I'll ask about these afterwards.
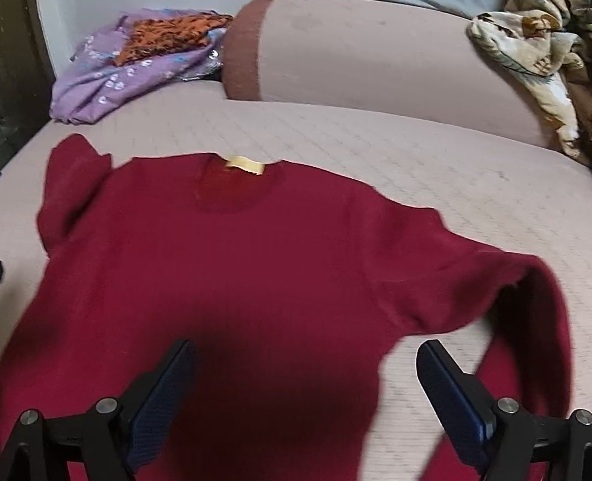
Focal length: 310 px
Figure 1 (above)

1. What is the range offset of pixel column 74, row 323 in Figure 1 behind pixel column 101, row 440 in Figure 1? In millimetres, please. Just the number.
172
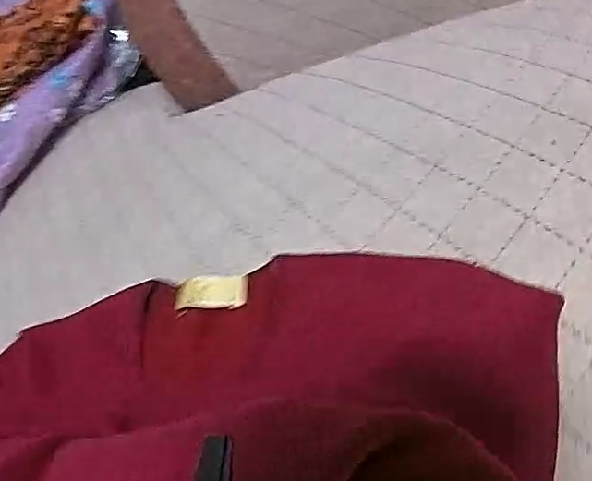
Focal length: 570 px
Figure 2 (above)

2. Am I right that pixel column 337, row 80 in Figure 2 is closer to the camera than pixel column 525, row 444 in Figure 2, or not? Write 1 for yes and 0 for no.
0
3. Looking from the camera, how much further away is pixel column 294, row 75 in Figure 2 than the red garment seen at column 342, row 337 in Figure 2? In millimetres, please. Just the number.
224
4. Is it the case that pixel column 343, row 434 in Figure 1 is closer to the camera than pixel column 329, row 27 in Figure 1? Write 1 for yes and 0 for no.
1
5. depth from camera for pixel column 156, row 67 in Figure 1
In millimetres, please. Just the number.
531
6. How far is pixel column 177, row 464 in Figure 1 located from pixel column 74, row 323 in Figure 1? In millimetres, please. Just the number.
159
